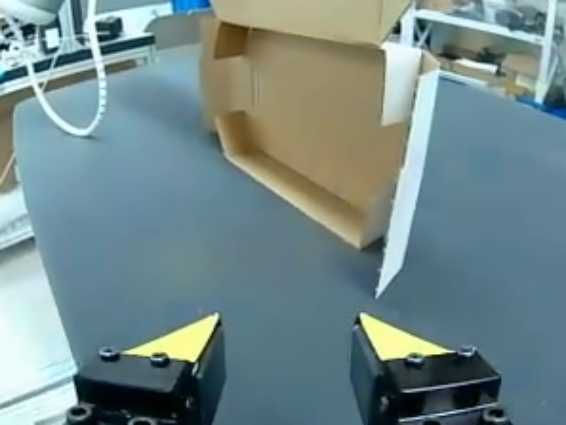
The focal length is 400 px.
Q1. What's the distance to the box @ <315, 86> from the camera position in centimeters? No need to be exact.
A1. About 32 cm.

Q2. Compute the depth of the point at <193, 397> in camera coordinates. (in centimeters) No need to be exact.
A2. About 9 cm.

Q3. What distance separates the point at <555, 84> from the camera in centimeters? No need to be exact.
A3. About 217 cm.

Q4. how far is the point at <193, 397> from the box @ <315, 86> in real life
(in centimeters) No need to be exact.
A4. About 28 cm.

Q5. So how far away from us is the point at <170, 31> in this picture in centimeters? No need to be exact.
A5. About 177 cm.

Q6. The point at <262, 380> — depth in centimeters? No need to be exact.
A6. About 19 cm.

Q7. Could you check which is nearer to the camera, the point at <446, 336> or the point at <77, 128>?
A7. The point at <446, 336>.

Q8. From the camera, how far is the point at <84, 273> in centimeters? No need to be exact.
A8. About 26 cm.

